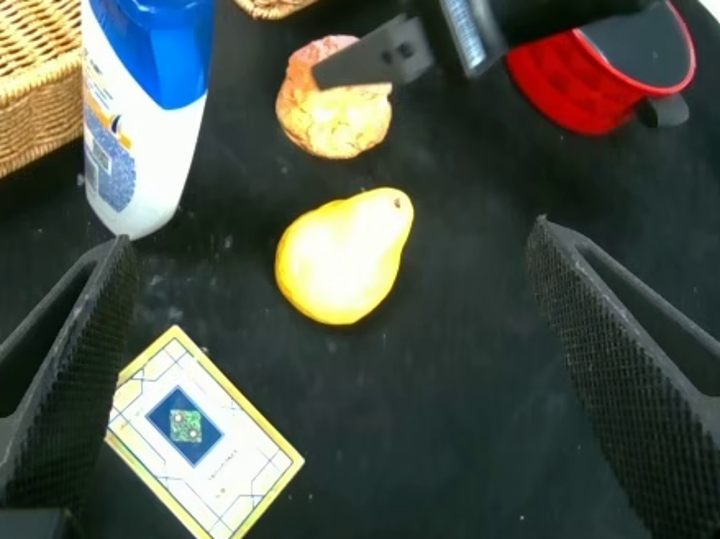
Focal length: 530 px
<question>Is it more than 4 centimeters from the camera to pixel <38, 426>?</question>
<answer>yes</answer>
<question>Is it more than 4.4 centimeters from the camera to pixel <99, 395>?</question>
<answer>yes</answer>
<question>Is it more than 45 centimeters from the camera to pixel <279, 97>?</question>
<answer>no</answer>
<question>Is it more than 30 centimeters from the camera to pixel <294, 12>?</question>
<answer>yes</answer>
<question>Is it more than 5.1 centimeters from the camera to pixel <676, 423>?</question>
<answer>yes</answer>
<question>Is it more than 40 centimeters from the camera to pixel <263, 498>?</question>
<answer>no</answer>
